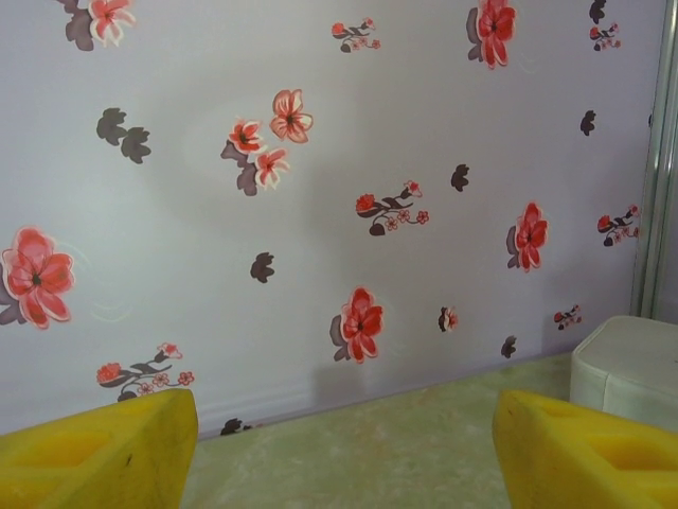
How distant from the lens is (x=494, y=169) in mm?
668

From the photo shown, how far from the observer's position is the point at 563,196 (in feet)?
2.38

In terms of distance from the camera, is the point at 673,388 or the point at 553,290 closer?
the point at 673,388

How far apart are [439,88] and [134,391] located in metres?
0.60

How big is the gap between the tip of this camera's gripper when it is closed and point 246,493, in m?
0.45

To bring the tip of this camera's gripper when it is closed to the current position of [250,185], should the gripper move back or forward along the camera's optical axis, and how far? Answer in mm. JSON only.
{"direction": "forward", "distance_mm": 453}

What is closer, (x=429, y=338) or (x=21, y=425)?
(x=21, y=425)

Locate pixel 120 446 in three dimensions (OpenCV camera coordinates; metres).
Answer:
(-0.035, 0.031, 0.066)

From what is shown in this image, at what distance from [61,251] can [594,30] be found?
33.93 inches

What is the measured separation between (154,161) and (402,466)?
18.61 inches

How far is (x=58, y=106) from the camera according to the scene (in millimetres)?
465

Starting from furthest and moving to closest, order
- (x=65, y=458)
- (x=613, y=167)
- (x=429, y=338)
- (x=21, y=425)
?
(x=613, y=167), (x=429, y=338), (x=21, y=425), (x=65, y=458)

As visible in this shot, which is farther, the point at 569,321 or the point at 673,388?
the point at 569,321

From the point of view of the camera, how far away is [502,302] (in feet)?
2.36

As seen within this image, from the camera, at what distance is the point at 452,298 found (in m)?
0.69

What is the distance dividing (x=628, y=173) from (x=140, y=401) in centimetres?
91.2

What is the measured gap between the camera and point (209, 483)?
478 mm

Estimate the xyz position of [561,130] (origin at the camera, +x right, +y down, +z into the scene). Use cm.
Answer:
(37.7, -20.8, 69.9)

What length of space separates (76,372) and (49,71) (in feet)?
1.17

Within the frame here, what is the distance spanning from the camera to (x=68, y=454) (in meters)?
0.07

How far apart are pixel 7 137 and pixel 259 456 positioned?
469 mm

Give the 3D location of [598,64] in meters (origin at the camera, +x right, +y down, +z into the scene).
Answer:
(0.439, -0.322, 0.699)

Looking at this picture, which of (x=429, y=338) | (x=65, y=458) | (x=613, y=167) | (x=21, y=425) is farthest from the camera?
(x=613, y=167)

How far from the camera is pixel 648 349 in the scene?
559 millimetres

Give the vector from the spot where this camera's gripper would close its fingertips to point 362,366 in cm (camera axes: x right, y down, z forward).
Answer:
(3.6, 14.5, 55.4)

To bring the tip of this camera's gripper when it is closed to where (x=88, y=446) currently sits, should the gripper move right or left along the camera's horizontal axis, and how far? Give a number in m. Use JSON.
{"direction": "left", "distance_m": 0.045}

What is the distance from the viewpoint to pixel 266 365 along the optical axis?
597 mm
